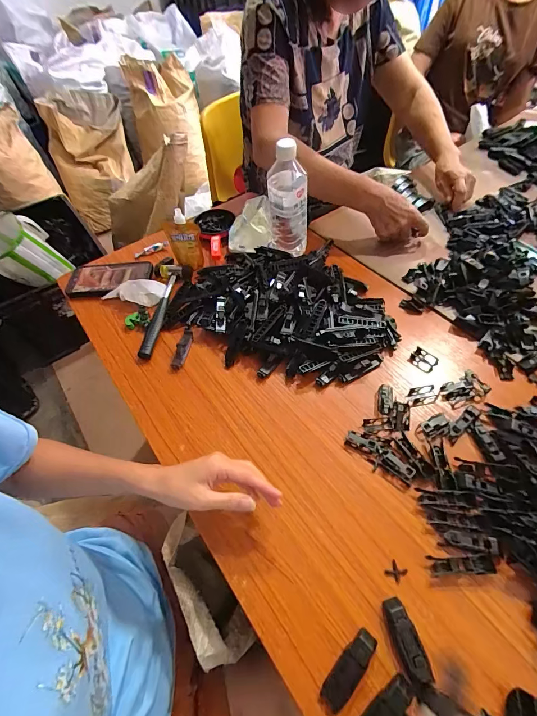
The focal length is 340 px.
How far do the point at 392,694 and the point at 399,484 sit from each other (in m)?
0.19

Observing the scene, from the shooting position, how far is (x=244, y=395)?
0.51m

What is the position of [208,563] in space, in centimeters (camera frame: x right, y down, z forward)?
(-9.2, 31.5, 51.7)

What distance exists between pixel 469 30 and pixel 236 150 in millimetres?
849

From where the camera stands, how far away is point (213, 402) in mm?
509

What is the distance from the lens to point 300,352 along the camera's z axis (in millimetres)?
536

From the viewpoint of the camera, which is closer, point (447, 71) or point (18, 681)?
point (18, 681)

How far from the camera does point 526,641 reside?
13.03 inches

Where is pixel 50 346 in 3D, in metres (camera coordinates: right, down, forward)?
(-0.913, -0.048, 1.415)

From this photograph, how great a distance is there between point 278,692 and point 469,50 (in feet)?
5.70

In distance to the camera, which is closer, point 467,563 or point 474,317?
point 467,563

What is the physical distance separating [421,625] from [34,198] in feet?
6.47

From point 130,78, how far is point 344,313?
2.10 metres

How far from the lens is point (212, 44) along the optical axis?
69.07 inches

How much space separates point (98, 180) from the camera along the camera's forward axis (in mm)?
1753

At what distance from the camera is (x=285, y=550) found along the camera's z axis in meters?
0.39

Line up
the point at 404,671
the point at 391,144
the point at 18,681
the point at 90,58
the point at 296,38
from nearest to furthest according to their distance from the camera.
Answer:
1. the point at 18,681
2. the point at 404,671
3. the point at 296,38
4. the point at 391,144
5. the point at 90,58

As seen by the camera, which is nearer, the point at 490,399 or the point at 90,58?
the point at 490,399

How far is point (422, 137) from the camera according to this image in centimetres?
85.9

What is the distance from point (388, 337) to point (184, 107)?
1.89 meters

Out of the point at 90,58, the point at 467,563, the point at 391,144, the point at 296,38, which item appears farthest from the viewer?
the point at 90,58

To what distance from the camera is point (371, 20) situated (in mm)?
730

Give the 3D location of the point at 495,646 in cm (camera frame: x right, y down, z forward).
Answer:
(22.2, 28.2, 33.0)
